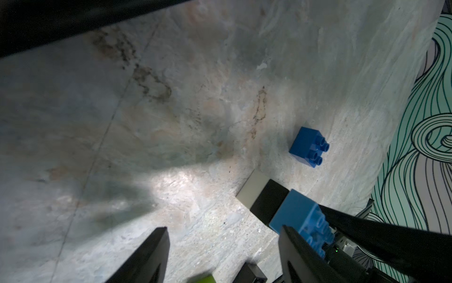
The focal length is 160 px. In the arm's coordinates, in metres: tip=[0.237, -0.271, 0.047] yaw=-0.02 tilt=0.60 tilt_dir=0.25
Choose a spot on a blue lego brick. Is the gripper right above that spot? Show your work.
Blue lego brick: at (309, 144)
Where the gripper would land: (196, 198)
Error right in the picture ≈ 0.121 m
Error up in the picture ≈ 0.024 m
Picture right, in the arm's axes = (cos(yaw), sin(yaw)) = (cos(-0.02), sin(-0.02)) = (1.000, -0.020)
Picture up, in the arm's axes = (-sin(yaw), cos(yaw)) = (0.020, 1.000)
Move = error right × picture right + error up × picture up = 0.121 × (1.000, -0.020) + 0.024 × (0.020, 1.000) = (0.121, 0.022) m
Goal = tip + move = (0.237, -0.271) + (0.121, 0.022) = (0.358, -0.249) m
Distance to move = √(0.121² + 0.022²) = 0.123 m
Lined up (within 0.02 m)? 0.123 ≥ 0.02, so no
